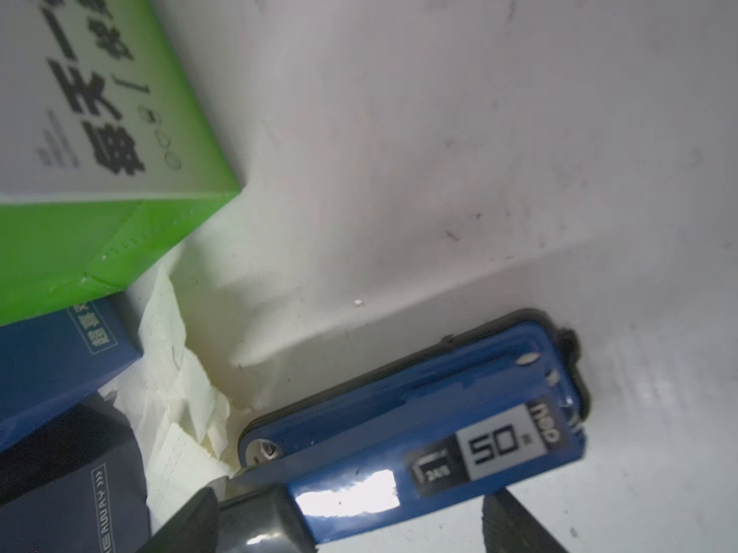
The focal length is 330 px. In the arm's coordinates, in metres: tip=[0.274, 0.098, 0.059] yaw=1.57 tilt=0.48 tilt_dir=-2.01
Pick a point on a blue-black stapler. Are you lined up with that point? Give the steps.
Blue-black stapler: pixel (399, 456)
Where the gripper would land: (341, 497)
Offset right in the picture ~ 0.014 m
Offset up in the picture ~ 0.013 m
Picture right, in the arm's axes = (cos(yaw), sin(yaw)) = (cos(1.57), sin(1.57)) = (0.001, 1.000)
Picture up, in the arm's axes = (-sin(yaw), cos(yaw)) = (-1.000, 0.001)
Move = offset right * picture right + offset up * picture up = 0.014 * (0.001, 1.000) + 0.013 * (-1.000, 0.001) = (-0.013, 0.014) m
Goal = tip + move = (0.274, 0.098) + (-0.013, 0.014) = (0.261, 0.112) m
Length of the move = sqrt((-0.013)**2 + 0.014**2) = 0.019 m
Lined up (within 0.02 m)? 0.019 < 0.02, so yes
